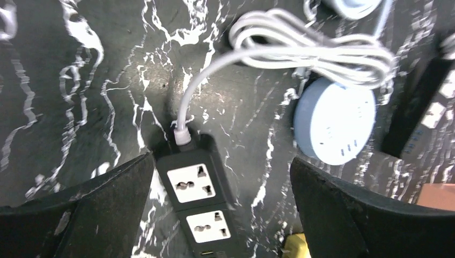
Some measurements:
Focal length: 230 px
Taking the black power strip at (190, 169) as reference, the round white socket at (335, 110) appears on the right side in the photo.
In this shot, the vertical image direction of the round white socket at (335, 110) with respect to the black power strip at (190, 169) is up.
